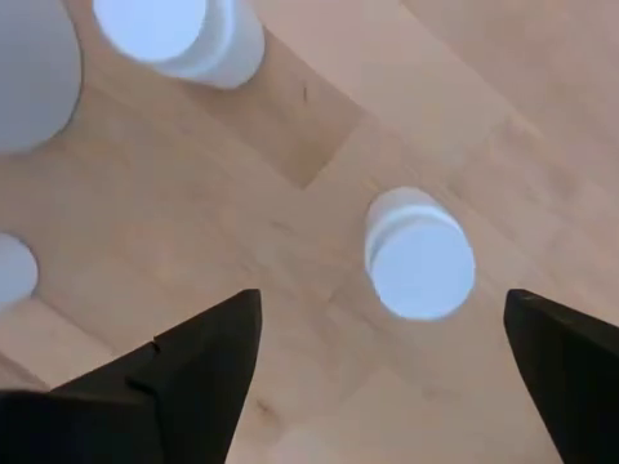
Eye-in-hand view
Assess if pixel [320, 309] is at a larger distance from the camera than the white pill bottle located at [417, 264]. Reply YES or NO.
YES.

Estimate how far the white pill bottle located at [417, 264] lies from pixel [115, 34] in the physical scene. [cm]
Pixel [115, 34] and the white pill bottle located at [417, 264] are 12.0 centimeters apart.

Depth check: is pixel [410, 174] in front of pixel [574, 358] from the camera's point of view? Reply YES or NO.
NO.

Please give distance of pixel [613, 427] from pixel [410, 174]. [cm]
The distance from pixel [613, 427] to pixel [410, 174] is 15.0 centimeters.

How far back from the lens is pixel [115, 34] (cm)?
The distance from the camera to pixel [115, 34] is 13.2 centimeters.

